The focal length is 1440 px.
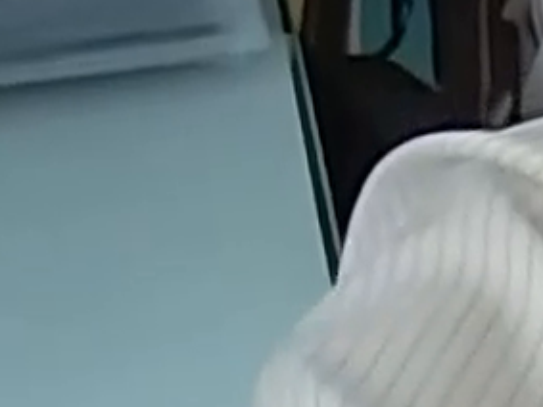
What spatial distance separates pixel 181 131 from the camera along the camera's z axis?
1.663 ft

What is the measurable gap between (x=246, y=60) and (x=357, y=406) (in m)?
0.243

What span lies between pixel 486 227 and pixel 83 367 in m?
0.282

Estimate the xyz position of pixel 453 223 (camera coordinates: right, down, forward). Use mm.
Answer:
(41, 5, 329)

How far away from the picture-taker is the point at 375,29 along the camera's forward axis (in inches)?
63.43

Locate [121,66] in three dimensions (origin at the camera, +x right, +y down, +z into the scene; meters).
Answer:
(-0.050, -0.046, 0.483)

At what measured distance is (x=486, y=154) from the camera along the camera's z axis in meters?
0.349

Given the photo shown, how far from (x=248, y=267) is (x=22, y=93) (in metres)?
0.124

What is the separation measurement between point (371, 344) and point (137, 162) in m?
0.235

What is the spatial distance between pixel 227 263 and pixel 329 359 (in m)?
0.273

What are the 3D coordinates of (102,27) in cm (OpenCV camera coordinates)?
(-5.6, -5.8, 47.3)

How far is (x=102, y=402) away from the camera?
57.9 centimetres

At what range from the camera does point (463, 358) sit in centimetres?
29.2

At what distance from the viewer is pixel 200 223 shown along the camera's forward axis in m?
0.538

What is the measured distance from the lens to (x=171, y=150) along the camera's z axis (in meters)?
0.512

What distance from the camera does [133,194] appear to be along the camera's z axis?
1.720ft

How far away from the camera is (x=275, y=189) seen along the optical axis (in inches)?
21.12
